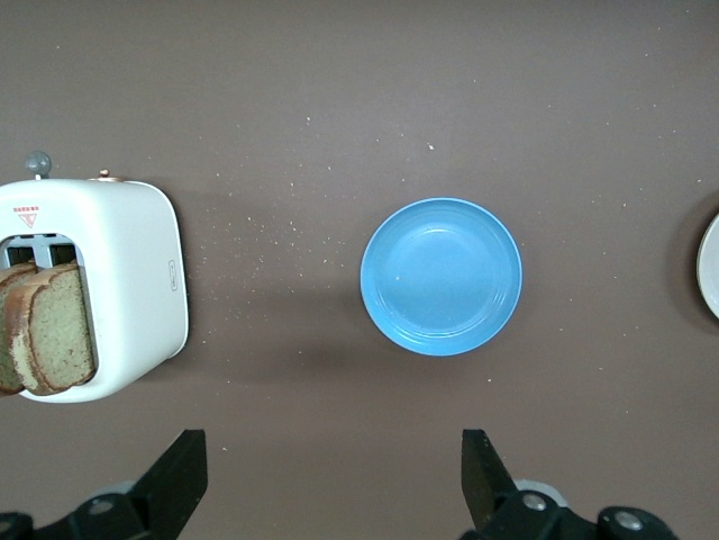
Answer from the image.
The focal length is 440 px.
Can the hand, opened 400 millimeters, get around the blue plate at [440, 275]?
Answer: Yes.
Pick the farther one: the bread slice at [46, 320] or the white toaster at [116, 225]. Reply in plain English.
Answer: Ranking the bread slice at [46, 320] and the white toaster at [116, 225] by depth, the farther comes out as the white toaster.
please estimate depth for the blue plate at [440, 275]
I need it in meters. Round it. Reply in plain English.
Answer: Along the camera's viewing axis, the blue plate at [440, 275] is 0.55 meters out.
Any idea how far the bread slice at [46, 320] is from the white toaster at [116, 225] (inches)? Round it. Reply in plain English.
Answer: The vector from the bread slice at [46, 320] to the white toaster at [116, 225] has a length of 4 inches.
